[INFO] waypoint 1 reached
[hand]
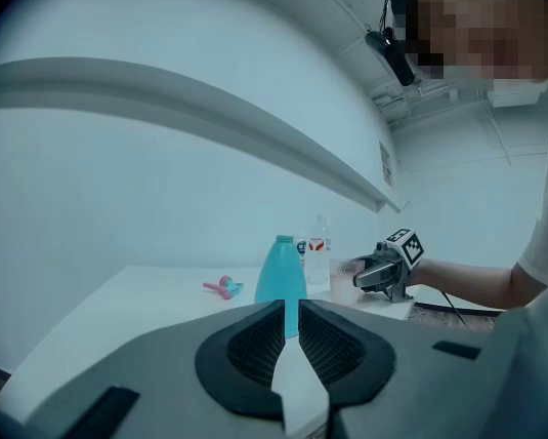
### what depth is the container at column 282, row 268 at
207mm

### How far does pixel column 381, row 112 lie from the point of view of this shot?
1761mm

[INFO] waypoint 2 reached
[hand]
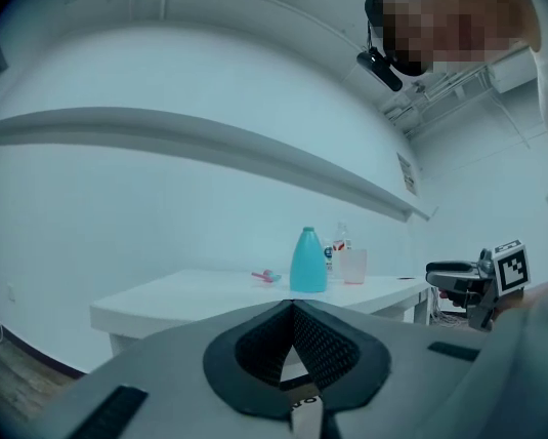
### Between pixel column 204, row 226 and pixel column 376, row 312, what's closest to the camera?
pixel column 376, row 312

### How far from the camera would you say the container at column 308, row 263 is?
295mm

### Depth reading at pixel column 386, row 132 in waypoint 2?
1534mm

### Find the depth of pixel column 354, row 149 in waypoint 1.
1110mm

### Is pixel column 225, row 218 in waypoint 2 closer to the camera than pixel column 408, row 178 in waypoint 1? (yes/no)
yes

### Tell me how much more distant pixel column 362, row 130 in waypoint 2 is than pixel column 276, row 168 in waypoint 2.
298mm

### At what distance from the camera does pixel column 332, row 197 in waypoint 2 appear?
1087mm

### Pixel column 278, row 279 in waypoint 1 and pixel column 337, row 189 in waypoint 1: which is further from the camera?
pixel column 337, row 189 in waypoint 1

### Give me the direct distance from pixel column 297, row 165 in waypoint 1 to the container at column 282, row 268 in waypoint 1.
857mm

